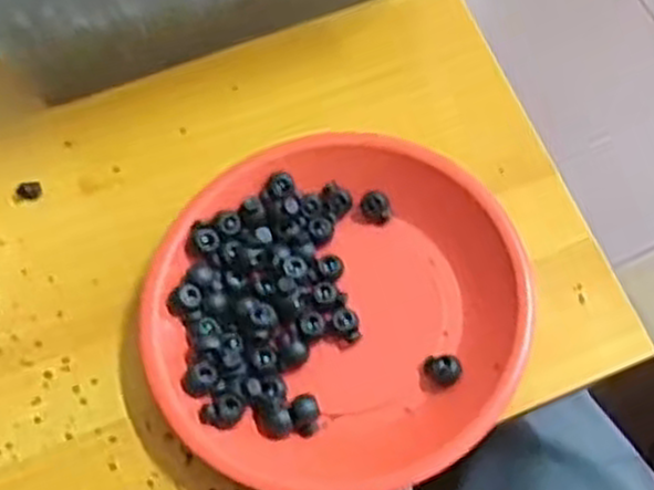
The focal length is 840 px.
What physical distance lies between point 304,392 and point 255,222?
0.314ft

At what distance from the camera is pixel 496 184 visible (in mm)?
492

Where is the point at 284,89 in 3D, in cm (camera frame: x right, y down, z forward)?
(-2.5, -9.8, 53.4)

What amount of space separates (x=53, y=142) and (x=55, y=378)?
5.63 inches

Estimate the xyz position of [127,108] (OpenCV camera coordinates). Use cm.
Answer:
(-11.8, -8.3, 53.2)

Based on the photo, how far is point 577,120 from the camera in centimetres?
160.2

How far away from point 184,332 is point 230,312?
0.082 feet

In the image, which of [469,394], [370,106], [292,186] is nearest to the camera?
[469,394]

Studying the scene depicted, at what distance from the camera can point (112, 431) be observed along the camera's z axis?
0.45 metres

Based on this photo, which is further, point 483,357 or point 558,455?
point 558,455

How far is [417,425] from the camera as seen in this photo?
1.422 feet

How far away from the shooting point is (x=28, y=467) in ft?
1.47

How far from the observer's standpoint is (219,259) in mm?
465

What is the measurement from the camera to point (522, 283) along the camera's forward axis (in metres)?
0.44

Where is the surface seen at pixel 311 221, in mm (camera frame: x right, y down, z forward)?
(-7, -13, 476)

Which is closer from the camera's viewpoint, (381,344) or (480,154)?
(381,344)

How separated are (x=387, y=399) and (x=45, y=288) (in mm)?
196

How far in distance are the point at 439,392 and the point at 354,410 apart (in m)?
0.04

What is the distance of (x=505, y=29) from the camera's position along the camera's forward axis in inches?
64.55

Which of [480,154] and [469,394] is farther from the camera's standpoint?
[480,154]

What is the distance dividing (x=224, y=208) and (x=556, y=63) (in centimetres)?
128.6

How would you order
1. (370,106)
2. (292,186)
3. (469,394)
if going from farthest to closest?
(370,106), (292,186), (469,394)

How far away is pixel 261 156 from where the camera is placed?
0.48m
